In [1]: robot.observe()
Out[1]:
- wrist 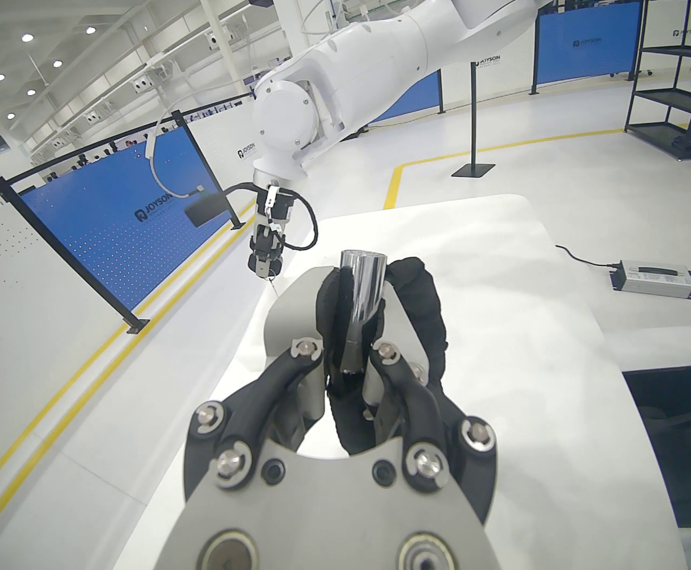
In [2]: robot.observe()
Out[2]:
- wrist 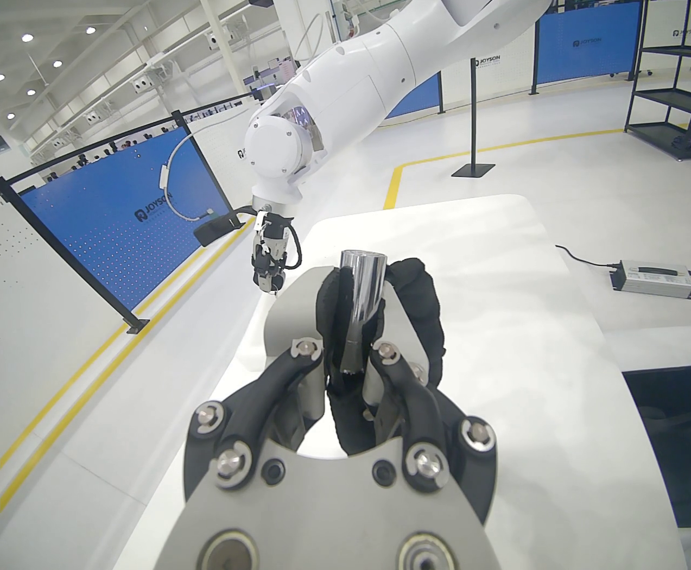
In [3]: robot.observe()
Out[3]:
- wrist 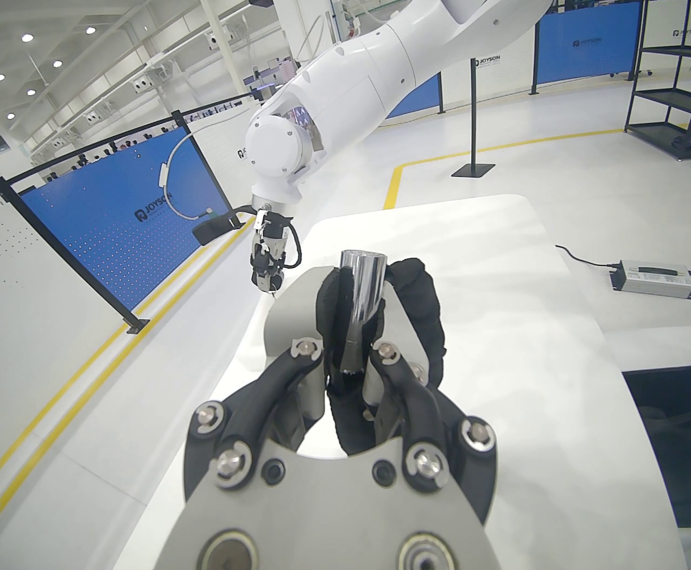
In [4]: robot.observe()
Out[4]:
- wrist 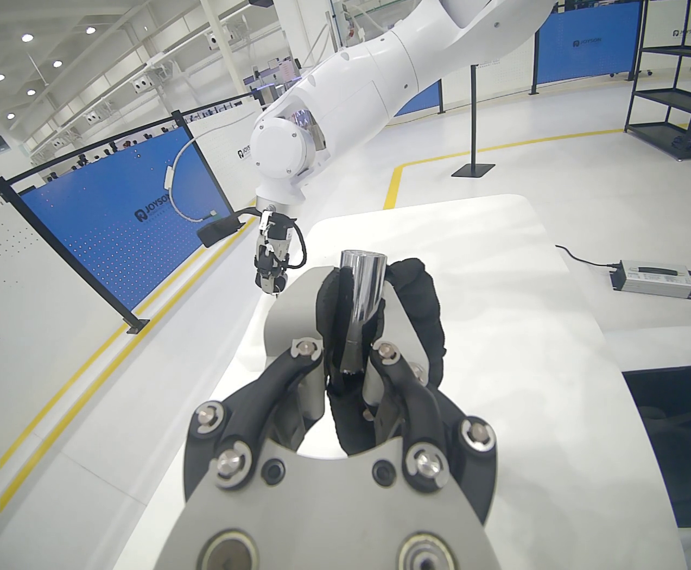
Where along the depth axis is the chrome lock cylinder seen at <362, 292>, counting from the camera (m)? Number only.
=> 0.11
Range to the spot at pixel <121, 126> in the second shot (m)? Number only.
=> 4.28
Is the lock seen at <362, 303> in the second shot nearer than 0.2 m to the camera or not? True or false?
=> True.
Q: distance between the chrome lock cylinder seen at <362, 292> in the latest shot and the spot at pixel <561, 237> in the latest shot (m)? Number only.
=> 1.82
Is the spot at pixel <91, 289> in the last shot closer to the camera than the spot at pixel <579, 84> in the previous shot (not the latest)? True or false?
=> True.
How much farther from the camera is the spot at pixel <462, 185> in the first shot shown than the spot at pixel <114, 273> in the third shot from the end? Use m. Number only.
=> 0.50
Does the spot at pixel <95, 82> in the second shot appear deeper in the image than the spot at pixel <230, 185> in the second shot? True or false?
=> True.
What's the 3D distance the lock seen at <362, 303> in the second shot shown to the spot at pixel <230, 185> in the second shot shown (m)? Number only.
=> 3.25
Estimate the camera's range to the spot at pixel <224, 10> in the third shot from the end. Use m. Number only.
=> 4.22
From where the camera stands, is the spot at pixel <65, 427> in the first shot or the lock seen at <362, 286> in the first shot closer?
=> lock seen at <362, 286> in the first shot
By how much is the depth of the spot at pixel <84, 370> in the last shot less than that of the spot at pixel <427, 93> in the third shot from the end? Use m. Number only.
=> 2.82
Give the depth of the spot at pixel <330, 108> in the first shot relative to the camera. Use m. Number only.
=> 0.32
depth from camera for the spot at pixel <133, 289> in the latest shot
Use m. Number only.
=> 1.84
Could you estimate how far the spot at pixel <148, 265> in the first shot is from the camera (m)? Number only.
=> 1.96
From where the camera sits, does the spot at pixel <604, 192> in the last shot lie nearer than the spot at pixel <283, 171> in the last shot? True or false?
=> False.
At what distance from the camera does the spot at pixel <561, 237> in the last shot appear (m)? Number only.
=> 1.45
